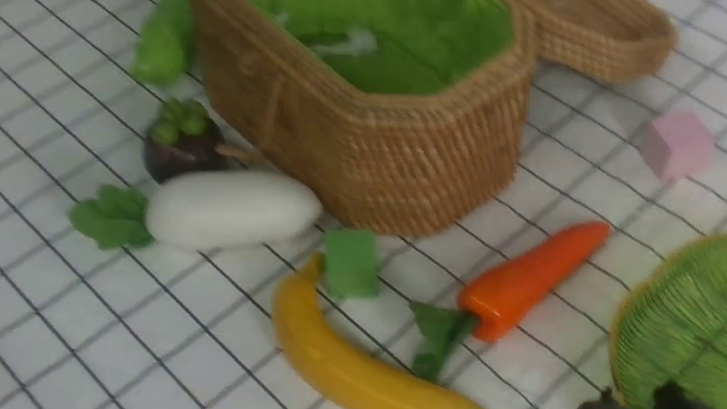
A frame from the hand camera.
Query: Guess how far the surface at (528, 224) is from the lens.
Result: 66.2 centimetres
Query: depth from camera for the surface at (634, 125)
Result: 72.9 centimetres
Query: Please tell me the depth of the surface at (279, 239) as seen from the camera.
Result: 64.6 centimetres
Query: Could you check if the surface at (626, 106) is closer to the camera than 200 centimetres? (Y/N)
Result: Y
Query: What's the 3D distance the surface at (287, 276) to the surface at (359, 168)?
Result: 9.5 centimetres
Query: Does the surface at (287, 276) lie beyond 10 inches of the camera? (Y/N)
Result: Y
